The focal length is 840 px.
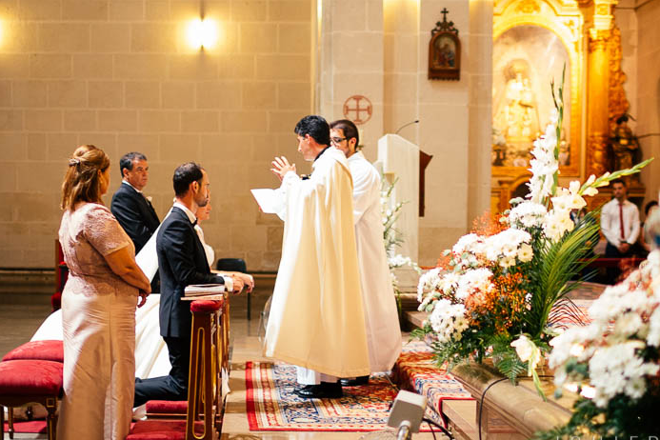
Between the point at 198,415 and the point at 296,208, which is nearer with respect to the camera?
the point at 198,415

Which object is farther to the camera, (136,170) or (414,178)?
(414,178)

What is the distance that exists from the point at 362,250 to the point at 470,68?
3.54 m

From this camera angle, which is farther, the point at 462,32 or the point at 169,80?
the point at 169,80

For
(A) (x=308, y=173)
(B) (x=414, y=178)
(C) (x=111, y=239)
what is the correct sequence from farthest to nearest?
(A) (x=308, y=173) → (B) (x=414, y=178) → (C) (x=111, y=239)

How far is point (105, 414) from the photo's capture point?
4436mm

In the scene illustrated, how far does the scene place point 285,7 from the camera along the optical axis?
39.5 ft

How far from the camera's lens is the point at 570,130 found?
1234 centimetres

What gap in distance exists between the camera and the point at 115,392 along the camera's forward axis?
4.40 m

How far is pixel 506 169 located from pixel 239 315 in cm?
462

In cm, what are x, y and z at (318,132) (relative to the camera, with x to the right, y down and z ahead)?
(-7, -54, 523)

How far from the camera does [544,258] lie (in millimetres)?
3423

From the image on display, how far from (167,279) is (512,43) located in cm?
901

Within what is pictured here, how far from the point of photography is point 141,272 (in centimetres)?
439

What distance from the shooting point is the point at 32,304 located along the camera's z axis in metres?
11.4

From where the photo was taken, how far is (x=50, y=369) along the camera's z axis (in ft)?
14.5

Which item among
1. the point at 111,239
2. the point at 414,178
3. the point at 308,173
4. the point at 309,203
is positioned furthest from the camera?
the point at 308,173

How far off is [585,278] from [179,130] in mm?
9407

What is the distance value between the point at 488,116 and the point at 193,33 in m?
5.18

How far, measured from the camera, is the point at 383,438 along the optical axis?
2.32 meters

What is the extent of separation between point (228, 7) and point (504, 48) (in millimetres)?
4109

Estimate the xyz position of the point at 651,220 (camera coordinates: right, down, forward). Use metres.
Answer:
(0.54, 0.00, 1.40)

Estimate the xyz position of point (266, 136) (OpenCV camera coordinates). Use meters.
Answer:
(-0.92, -1.20, 12.15)
